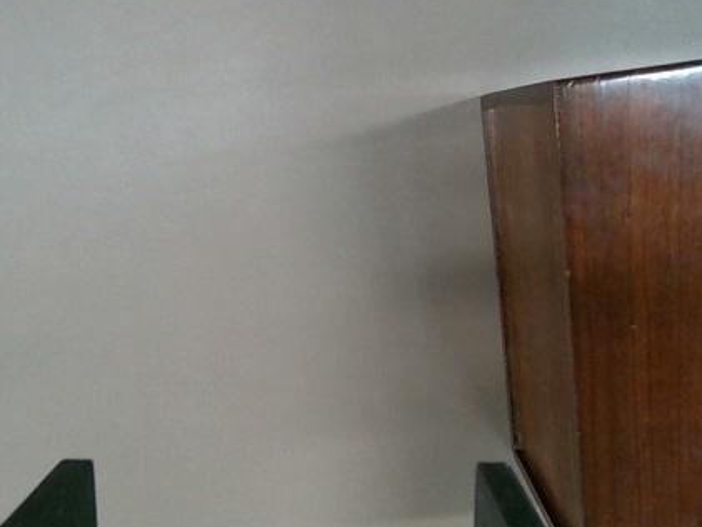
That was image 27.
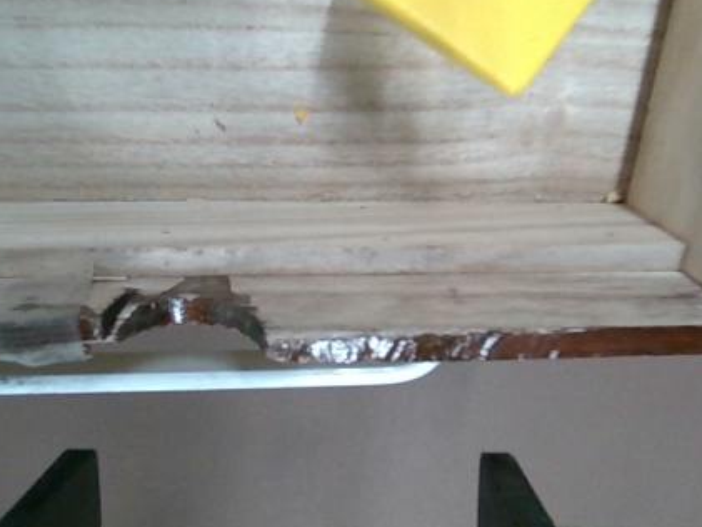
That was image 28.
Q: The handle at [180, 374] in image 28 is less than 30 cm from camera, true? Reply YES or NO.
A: YES
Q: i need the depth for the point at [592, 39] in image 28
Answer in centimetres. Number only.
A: 20.4
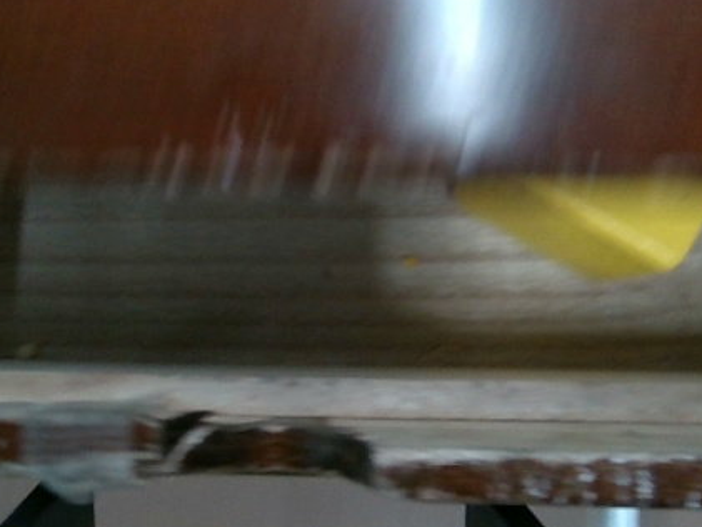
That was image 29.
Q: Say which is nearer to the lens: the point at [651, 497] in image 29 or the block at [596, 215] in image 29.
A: point at [651, 497] in image 29
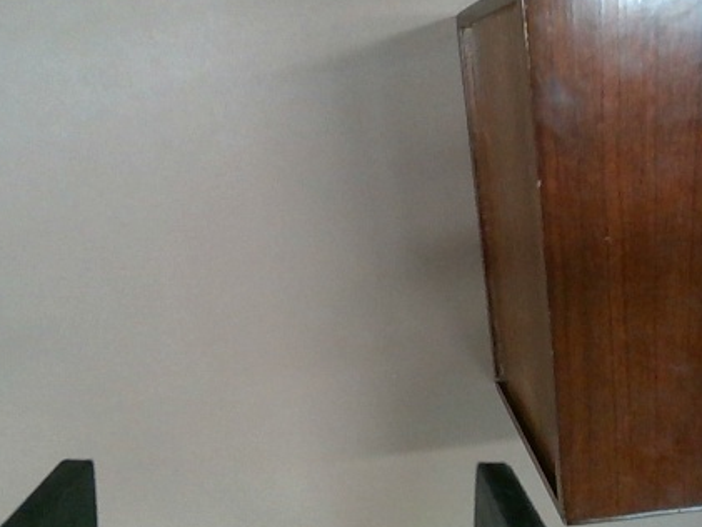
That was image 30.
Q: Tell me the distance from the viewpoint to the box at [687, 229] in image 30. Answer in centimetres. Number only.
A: 38.1
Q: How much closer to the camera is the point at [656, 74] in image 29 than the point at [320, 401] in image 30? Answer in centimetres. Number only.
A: 54.1
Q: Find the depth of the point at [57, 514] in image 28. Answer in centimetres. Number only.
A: 12.9
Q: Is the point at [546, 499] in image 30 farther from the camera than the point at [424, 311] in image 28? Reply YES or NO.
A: YES
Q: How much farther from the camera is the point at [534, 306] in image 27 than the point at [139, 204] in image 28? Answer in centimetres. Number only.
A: 28.9
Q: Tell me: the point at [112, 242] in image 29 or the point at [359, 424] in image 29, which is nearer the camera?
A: point at [359, 424] in image 29
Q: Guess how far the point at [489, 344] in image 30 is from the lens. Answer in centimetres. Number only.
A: 63.0
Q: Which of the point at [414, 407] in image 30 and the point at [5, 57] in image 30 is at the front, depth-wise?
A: point at [5, 57] in image 30
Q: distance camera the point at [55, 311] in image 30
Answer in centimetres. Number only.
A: 61.9
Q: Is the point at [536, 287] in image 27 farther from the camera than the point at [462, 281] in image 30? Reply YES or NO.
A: NO
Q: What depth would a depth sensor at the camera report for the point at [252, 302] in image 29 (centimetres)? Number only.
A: 17.4
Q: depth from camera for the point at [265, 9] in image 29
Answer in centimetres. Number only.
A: 10.4
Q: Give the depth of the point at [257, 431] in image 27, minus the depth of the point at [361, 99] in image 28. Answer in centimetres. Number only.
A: 44.5
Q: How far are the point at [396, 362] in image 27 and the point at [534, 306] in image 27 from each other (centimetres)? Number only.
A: 18.2
